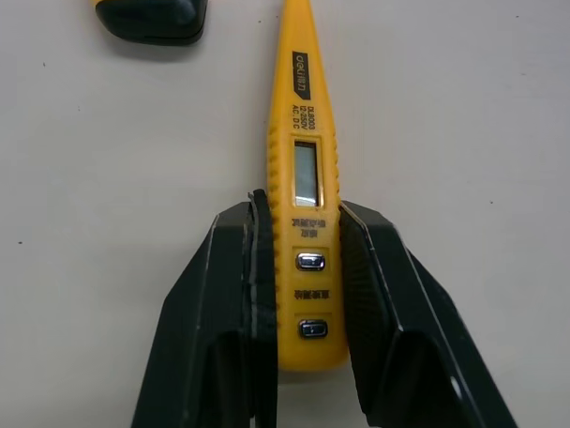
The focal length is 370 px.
Give me the range from the camera to the spot at (282,122). Reply in plain English. Somewhere near 9.7 cm.
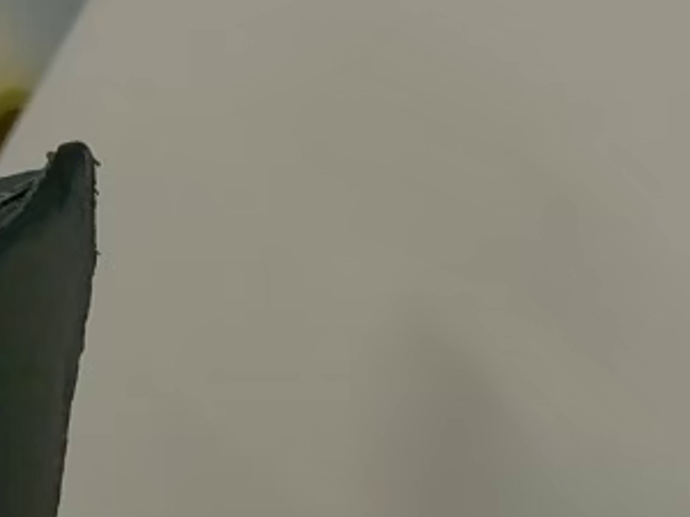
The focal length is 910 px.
Give me the range from the camera to the spot at (40,492). Reply in plain English. Somewhere near 7.7 cm.
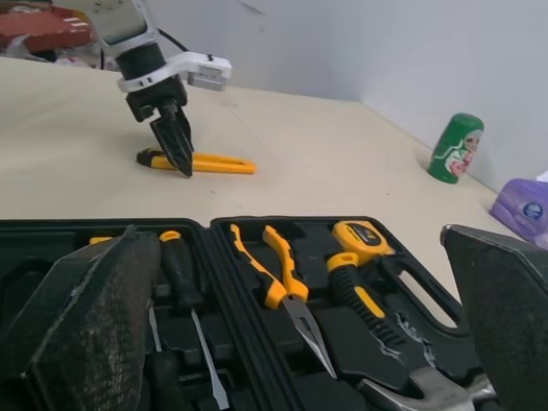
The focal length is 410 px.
Give me the range from the camera to the spot at (174,330). Reply in plain English. Somewhere near 25.3 cm.
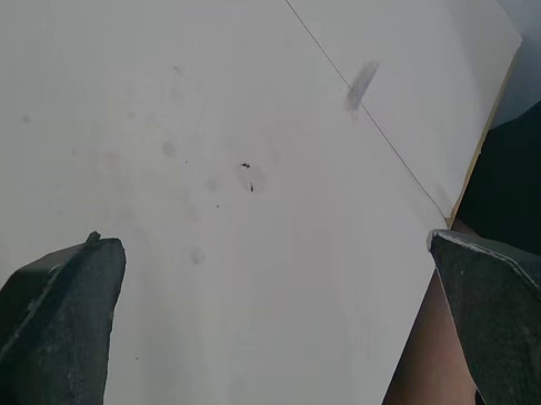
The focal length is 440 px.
Give me the range from the camera to the spot at (256,64). Reply in plain English. Somewhere near 24.1 cm.
